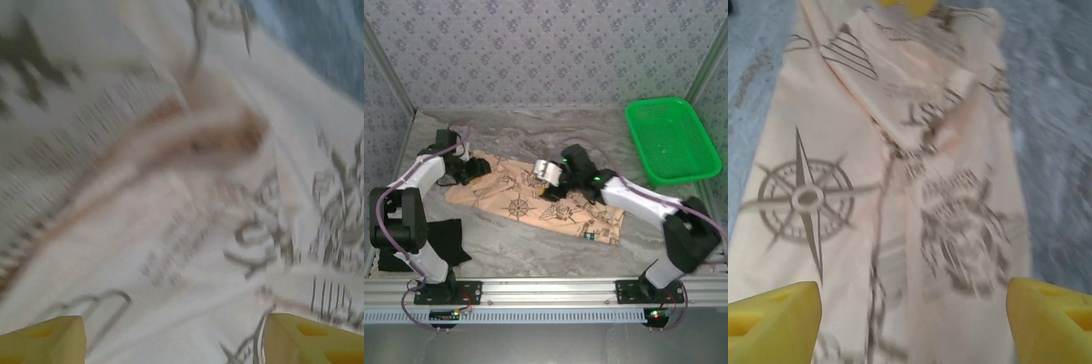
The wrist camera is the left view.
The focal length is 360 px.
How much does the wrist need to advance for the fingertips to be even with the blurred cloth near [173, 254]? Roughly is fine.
6 cm
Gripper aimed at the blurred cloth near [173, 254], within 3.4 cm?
yes
